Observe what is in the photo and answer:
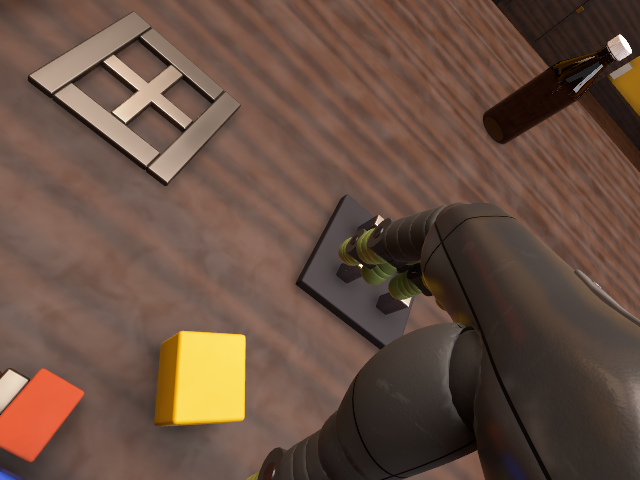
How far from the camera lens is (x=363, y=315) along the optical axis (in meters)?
0.44

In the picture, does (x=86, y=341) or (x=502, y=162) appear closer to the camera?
(x=86, y=341)

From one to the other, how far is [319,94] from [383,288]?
0.26m

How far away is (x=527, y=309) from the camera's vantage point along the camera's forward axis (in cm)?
8.7

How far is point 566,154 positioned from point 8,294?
1.00 metres

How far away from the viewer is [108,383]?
0.999 feet

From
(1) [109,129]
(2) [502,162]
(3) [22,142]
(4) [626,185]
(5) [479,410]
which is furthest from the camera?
(4) [626,185]

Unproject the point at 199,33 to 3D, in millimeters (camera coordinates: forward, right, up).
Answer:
(470, -131, 225)

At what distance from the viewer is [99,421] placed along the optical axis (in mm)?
294

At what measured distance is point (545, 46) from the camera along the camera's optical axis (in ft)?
10.25

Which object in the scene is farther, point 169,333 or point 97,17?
point 97,17

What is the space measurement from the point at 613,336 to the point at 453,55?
82.8 cm

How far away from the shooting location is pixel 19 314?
0.29 metres

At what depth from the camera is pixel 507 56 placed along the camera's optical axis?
942 mm

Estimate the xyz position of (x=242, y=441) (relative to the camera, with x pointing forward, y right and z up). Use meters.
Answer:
(0.341, -0.061, -0.159)

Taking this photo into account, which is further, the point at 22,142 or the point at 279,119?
the point at 279,119

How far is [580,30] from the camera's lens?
2974mm

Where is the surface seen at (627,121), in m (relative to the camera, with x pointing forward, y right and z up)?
(3.672, 2.615, 1.008)

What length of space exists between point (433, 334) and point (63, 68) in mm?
392

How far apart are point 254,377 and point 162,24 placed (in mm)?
365

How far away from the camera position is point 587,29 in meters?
2.95

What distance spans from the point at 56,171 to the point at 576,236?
2.739ft

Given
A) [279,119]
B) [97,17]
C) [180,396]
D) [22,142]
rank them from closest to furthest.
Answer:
1. [180,396]
2. [22,142]
3. [97,17]
4. [279,119]
